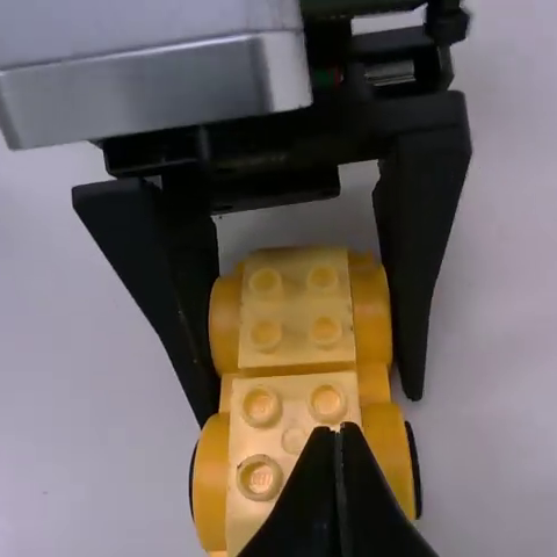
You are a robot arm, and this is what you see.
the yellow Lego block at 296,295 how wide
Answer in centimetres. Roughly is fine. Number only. 3
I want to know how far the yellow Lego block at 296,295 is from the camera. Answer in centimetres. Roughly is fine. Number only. 13
